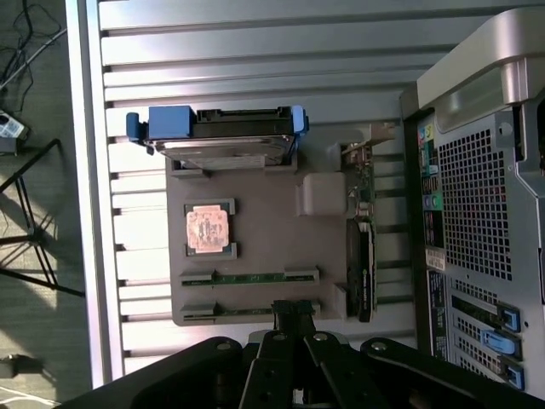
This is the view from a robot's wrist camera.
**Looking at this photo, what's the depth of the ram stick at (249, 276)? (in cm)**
36 centimeters

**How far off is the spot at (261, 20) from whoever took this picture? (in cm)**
37 centimeters

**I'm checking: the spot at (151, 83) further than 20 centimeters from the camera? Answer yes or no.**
yes

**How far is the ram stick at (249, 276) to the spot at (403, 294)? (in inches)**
7 inches

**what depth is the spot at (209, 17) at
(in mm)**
370 millimeters

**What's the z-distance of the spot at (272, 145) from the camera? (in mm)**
230 millimeters

